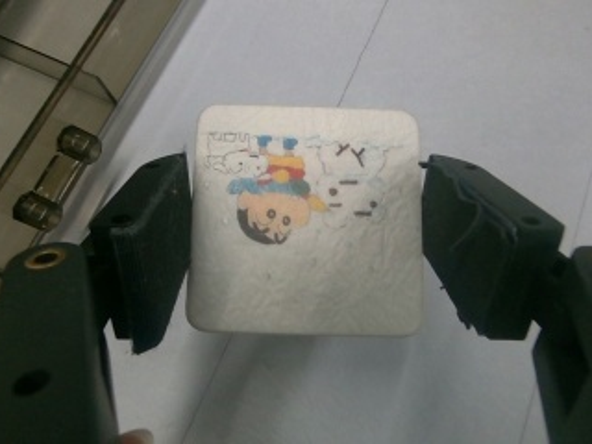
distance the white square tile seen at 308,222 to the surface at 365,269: 0.019 m
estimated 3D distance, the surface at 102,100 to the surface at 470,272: 0.130 m
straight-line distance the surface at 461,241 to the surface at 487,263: 0.010 m
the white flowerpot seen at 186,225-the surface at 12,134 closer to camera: not in frame
